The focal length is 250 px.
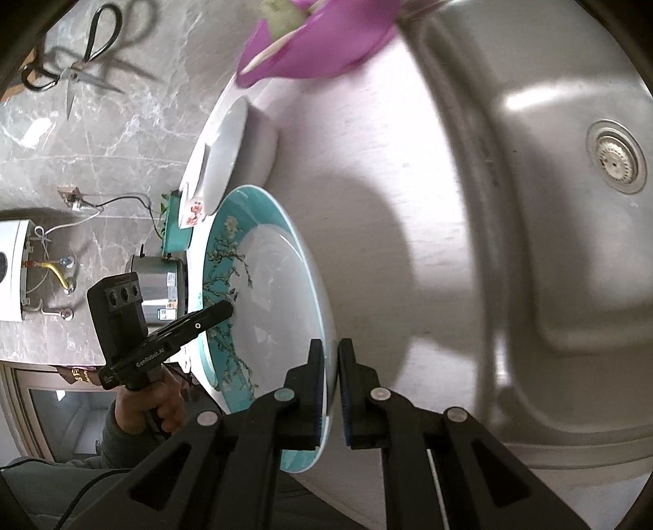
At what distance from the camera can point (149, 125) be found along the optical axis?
0.334 m

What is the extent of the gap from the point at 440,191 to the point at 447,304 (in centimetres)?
5.3

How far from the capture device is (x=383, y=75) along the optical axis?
0.127 metres

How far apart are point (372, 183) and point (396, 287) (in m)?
0.063

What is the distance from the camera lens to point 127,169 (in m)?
0.446

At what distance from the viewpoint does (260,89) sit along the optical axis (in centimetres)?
30.5

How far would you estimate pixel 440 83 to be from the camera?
101 mm

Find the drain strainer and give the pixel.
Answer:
(616,157)

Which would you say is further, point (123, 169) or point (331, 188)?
point (123, 169)

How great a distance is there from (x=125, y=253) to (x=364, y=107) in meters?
0.937

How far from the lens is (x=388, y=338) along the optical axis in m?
0.130

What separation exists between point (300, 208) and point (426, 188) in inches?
4.57

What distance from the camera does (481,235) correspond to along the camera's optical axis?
0.313 ft

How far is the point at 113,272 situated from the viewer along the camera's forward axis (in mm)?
667

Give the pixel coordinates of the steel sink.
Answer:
(551, 204)

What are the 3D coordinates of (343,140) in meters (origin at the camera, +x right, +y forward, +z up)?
(0.012, 0.161, 0.102)

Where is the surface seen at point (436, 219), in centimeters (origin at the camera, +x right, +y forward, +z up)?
(5.1, 10.8, 3.0)

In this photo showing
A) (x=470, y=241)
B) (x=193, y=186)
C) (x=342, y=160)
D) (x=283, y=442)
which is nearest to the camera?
(x=283, y=442)

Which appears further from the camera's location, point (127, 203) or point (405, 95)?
point (127, 203)
